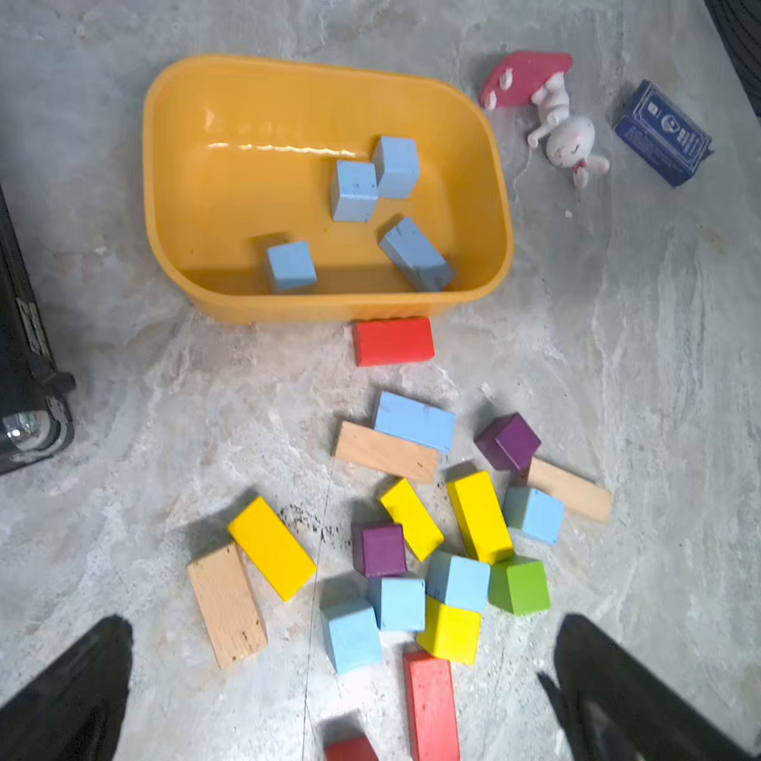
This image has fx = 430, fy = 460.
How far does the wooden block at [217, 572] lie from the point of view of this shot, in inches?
Approximately 10.0 inches.
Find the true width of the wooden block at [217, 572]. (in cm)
Approximately 3.0 centimeters.
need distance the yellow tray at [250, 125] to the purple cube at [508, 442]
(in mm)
Approximately 299 millimeters.
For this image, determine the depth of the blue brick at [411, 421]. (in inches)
Approximately 12.4 inches.
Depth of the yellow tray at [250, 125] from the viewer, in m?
Approximately 0.330 meters.
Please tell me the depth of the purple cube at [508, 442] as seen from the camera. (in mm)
Approximately 314 millimeters.
